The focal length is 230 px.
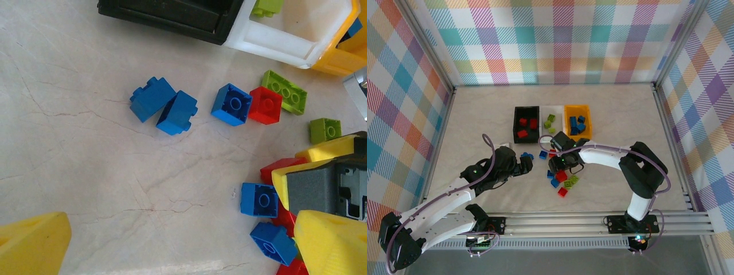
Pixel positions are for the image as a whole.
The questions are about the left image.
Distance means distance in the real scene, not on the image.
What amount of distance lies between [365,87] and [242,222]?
162mm

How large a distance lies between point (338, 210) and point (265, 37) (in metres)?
0.17

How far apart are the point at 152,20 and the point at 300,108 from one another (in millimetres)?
204

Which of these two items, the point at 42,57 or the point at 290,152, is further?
the point at 290,152

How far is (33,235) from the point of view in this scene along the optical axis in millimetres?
72

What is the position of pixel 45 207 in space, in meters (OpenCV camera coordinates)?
(-0.105, 0.053, 0.173)

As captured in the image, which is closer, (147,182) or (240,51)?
(147,182)

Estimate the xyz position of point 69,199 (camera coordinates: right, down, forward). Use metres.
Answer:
(-0.089, 0.049, 0.180)

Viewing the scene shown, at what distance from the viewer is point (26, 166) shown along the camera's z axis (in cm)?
17.2

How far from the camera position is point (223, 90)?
9.05 inches

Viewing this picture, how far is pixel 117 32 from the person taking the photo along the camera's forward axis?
21.4 centimetres

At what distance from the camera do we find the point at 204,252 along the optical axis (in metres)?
0.22

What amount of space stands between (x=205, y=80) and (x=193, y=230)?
0.15m

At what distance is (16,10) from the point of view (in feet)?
0.60

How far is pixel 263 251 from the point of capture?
0.24 m

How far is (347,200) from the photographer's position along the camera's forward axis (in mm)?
162

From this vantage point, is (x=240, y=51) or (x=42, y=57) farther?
(x=240, y=51)

